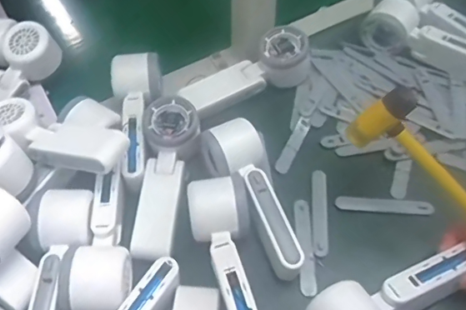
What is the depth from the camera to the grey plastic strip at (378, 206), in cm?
48.4
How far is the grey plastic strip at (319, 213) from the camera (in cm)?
48.2
